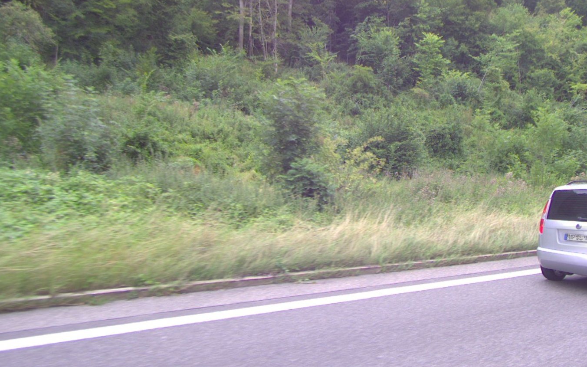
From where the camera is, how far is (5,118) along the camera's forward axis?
16425 millimetres

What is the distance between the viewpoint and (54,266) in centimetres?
575

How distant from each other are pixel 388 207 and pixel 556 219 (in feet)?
17.1

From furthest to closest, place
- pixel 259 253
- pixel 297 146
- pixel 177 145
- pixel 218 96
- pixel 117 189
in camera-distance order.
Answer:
pixel 218 96, pixel 177 145, pixel 297 146, pixel 117 189, pixel 259 253

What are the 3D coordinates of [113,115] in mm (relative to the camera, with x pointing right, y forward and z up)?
(-9791, 24404, 3578)

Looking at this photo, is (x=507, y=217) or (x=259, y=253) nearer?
(x=507, y=217)

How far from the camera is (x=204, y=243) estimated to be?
710 cm

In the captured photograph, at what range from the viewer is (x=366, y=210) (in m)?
11.4

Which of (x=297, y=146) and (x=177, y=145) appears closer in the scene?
(x=297, y=146)

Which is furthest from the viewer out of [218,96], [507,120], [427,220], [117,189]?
[507,120]

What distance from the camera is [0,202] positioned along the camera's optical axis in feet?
27.2

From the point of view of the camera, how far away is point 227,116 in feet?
91.2

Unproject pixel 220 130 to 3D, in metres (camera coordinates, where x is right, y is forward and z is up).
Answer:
(-4.33, 26.09, 3.02)

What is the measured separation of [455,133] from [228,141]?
22730 millimetres

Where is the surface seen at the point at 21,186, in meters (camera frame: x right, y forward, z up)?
(-5.39, 9.02, -0.06)

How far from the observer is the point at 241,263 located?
678cm

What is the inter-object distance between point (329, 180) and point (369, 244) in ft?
12.8

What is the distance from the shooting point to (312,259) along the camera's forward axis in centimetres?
725

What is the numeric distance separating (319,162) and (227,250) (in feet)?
20.9

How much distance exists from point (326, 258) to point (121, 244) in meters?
3.24

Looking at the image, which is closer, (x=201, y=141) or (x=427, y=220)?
(x=427, y=220)

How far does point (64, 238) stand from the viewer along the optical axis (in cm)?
685

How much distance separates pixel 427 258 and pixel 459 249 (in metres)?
0.95
